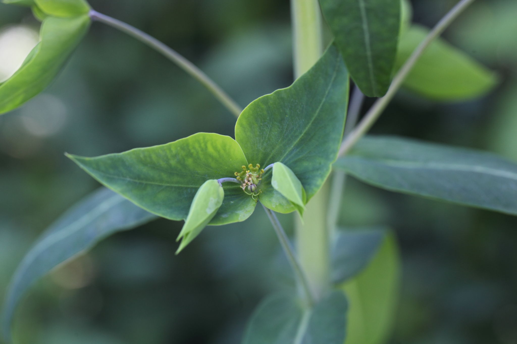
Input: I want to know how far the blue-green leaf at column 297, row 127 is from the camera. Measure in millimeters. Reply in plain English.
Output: The distance between the camera and the blue-green leaf at column 297, row 127 comes out to 198 millimeters.
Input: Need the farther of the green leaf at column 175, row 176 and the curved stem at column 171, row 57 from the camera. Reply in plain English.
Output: As for the green leaf at column 175, row 176 and the curved stem at column 171, row 57, the farther away is the curved stem.
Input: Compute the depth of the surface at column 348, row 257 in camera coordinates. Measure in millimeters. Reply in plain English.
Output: By my estimate, the surface at column 348, row 257 is 336 millimeters from the camera.
